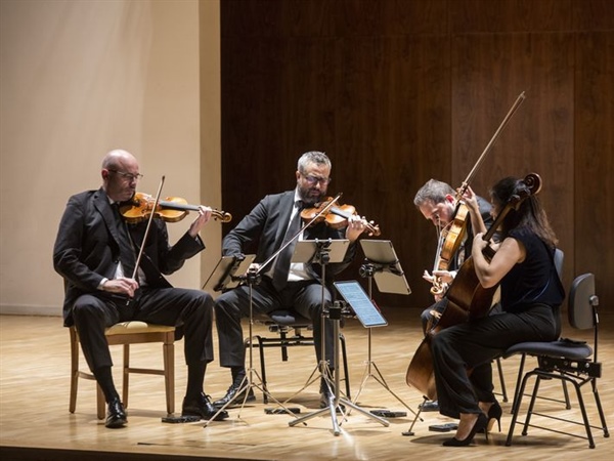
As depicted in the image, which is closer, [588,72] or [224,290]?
[224,290]

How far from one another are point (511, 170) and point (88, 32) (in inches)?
140

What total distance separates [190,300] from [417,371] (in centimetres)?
118

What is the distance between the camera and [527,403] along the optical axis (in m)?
9.95

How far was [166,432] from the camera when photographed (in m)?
8.54

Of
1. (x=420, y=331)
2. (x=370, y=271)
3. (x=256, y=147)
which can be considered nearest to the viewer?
(x=370, y=271)

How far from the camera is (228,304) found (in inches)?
383

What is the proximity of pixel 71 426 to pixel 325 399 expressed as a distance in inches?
48.1

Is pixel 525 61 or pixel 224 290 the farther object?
pixel 525 61

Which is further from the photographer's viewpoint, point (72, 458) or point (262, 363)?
point (262, 363)

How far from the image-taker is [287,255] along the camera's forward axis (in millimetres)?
9962

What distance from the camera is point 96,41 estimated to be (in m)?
15.9

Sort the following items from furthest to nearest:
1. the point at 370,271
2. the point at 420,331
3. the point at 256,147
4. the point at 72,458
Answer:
the point at 256,147 → the point at 420,331 → the point at 370,271 → the point at 72,458

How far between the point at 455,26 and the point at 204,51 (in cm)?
250

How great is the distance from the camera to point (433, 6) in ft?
56.2

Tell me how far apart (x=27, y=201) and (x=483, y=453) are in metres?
9.15

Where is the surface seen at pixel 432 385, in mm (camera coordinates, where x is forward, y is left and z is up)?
(8487, -505, -624)

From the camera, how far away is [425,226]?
17467 mm

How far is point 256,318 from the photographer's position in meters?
9.90

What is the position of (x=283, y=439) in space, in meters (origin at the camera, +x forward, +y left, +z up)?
(8.29, 0.09, -0.82)

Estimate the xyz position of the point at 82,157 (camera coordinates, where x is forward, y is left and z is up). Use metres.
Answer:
(16.08, 1.71, 0.56)

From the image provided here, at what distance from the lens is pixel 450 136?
56.4ft

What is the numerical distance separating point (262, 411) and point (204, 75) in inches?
254
